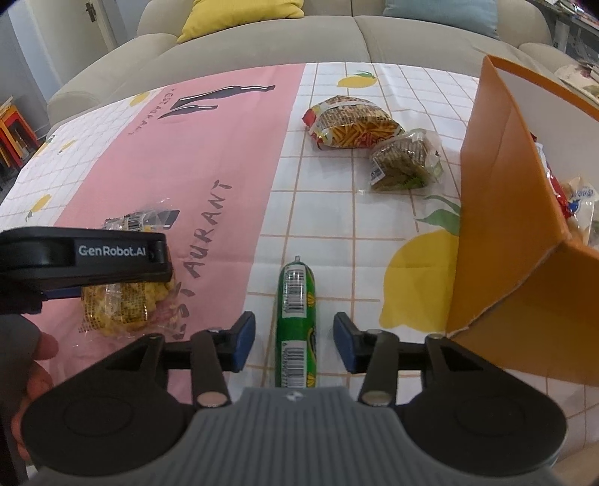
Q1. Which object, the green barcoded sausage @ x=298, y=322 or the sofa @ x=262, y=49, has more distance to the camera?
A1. The sofa.

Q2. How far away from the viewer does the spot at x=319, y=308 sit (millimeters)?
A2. About 176 millimeters.

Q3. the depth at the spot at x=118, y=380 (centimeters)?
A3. About 5.6 centimeters.

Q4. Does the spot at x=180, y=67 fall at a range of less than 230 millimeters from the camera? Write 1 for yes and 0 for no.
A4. 0

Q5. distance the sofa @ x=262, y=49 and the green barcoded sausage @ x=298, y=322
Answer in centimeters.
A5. About 61.8 centimeters.

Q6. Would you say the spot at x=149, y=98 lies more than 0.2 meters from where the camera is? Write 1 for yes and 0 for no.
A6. 1

